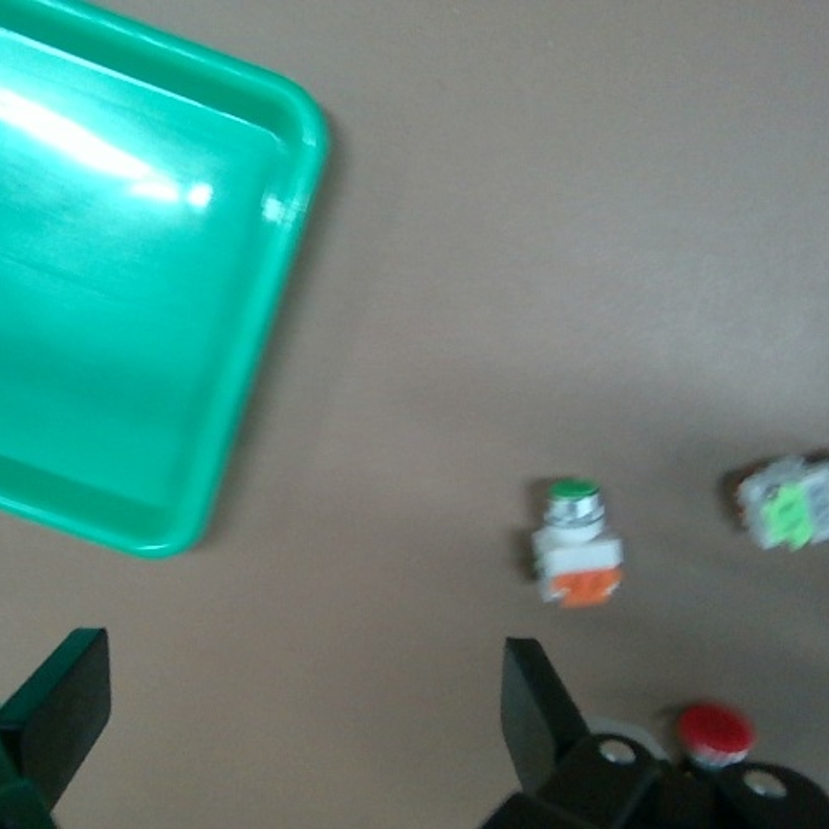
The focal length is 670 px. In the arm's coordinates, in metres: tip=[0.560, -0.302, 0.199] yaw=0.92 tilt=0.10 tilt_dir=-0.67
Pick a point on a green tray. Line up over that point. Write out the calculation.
Green tray: at (50, 197)
Spot straight below the gripper: (331, 464)
Offset right in the picture ≈ -0.141 m
Offset up in the picture ≈ 0.144 m
Picture right, in the arm's axes = (cos(yaw), sin(yaw)) = (cos(0.92), sin(0.92)) = (0.606, 0.796)
Picture up, in the arm's axes = (-sin(yaw), cos(yaw)) = (-0.796, 0.606)
Move = offset right · picture right + offset up · picture up = -0.141 · (0.606, 0.796) + 0.144 · (-0.796, 0.606) = (-0.200, -0.025) m
Goal = tip + move = (0.560, -0.302) + (-0.200, -0.025) = (0.360, -0.327) m
Distance to move = √((-0.200)² + (-0.025)²) = 0.202 m
Lined up before moving (within 0.02 m)? 0.202 ≥ 0.02, so no
